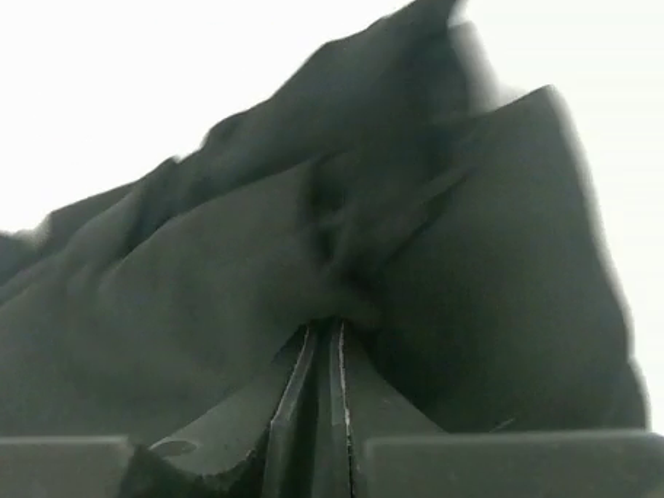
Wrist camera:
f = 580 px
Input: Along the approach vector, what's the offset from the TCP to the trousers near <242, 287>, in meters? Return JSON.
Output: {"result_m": 0.019}
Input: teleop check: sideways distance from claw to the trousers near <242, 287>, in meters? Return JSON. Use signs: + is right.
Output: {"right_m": -0.025}
